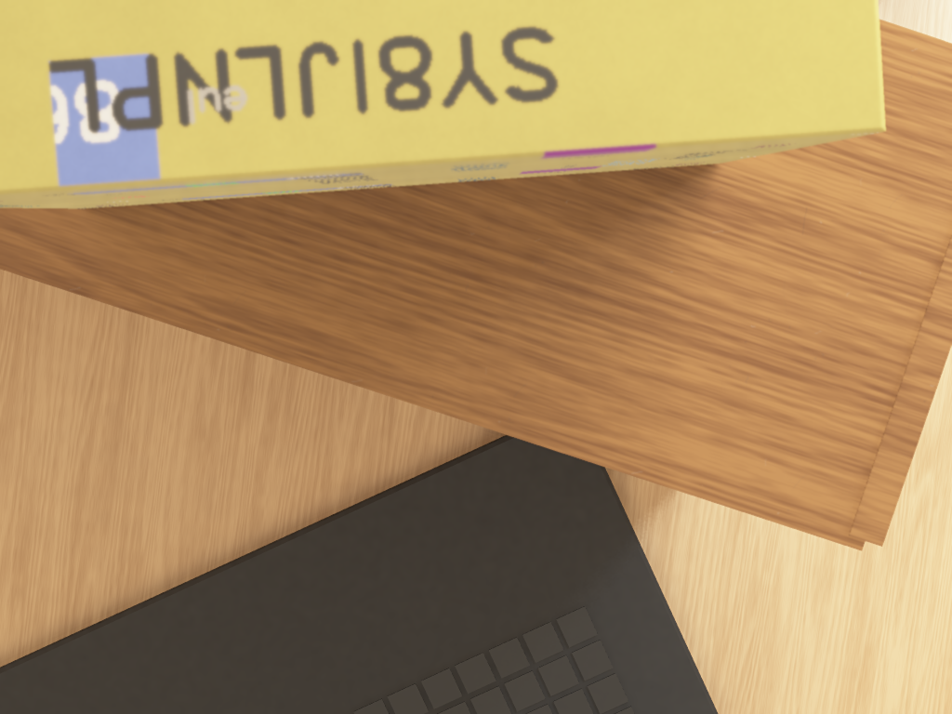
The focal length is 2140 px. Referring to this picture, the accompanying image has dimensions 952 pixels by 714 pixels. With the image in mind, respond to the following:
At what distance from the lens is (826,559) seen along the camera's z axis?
3.621 feet

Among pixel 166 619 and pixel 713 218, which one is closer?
pixel 713 218

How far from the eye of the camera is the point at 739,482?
2.303 ft

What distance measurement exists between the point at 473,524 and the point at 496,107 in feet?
2.243

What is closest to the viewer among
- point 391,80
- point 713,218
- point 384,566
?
point 391,80

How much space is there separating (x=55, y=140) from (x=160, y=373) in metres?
0.683

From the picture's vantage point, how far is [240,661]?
1.094 metres

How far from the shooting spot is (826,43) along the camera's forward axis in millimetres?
419

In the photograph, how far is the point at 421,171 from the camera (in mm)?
489

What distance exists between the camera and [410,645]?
3.588 feet

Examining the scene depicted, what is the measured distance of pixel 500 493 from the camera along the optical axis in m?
1.089

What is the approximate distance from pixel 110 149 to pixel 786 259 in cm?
32.7

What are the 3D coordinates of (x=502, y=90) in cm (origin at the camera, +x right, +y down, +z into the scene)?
(0.5, -5.2, 41.9)

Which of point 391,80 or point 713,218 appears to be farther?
point 713,218

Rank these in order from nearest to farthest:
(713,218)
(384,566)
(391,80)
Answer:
(391,80), (713,218), (384,566)

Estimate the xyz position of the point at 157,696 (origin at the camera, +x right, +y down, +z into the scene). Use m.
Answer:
(-0.163, 0.174, 1.095)

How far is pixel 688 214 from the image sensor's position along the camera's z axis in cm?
69.6

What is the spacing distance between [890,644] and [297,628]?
0.306 m

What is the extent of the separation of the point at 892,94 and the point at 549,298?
0.424 ft

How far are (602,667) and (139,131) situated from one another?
0.716 meters

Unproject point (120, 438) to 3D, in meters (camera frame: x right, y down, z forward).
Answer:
(-0.182, 0.042, 1.098)

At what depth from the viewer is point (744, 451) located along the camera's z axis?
70.1 cm
